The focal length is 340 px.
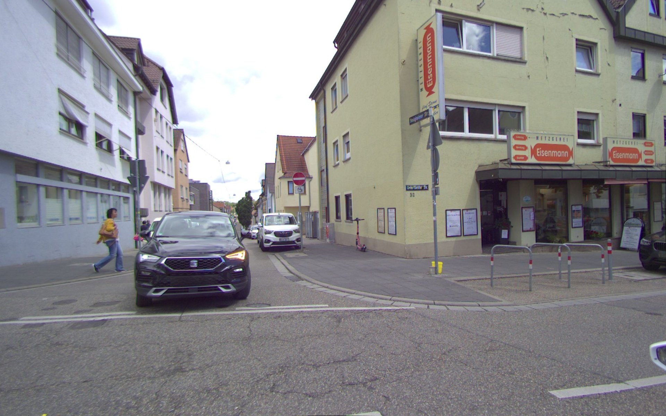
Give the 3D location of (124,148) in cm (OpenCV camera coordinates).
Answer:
(-1260, -357, 2035)

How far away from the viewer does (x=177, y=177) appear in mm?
37894

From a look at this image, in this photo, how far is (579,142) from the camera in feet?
45.7

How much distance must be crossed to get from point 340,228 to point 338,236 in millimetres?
635

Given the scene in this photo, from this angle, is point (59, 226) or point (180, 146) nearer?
point (59, 226)

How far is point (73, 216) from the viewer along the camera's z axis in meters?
13.9

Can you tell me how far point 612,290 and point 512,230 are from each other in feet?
19.9

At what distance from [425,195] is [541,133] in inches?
186

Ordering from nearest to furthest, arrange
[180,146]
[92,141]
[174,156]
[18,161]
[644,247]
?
[644,247] → [18,161] → [92,141] → [174,156] → [180,146]

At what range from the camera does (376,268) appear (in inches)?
340

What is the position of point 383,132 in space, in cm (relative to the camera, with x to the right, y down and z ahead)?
(166, -263, 1194)

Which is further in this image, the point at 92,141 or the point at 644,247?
the point at 92,141

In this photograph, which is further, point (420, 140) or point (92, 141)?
point (92, 141)

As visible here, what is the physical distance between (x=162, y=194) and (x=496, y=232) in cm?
2865

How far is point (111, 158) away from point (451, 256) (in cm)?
1699

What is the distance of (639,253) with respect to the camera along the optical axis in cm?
995

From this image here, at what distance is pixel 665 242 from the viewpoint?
924cm

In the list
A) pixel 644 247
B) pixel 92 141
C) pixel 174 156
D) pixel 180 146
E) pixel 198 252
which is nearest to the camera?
pixel 198 252

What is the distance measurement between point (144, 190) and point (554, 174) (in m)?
25.8

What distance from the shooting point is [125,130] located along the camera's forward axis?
1971 centimetres

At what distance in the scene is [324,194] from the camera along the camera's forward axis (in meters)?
21.1

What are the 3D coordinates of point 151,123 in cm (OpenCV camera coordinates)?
(-1393, -634, 2586)

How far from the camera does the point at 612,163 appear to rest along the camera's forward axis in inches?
517
